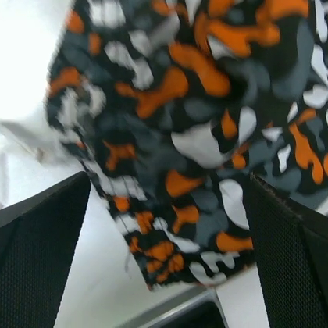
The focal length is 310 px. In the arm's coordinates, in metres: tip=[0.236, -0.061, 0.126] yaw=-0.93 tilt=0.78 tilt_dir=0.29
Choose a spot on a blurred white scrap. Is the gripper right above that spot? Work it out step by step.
Blurred white scrap: at (20, 136)
Where the gripper would land: (130, 144)
Gap right in the image ≈ -0.082 m
Gap up in the image ≈ 0.007 m
Image right, in the arm's axes = (cos(yaw), sin(yaw)) = (cos(-0.93), sin(-0.93)) = (0.598, -0.802)
Image up, in the arm's axes = (-sin(yaw), cos(yaw)) = (0.802, 0.598)
Move = gap right * image right + gap up * image up = -0.082 * (0.598, -0.802) + 0.007 * (0.802, 0.598) = (-0.043, 0.070) m
Goal = tip + move = (0.236, -0.061) + (-0.043, 0.070) = (0.193, 0.009) m
Length of the move = sqrt((-0.043)^2 + 0.070^2) = 0.082 m
Lined up (within 0.02 m)? 0.082 >= 0.02, so no
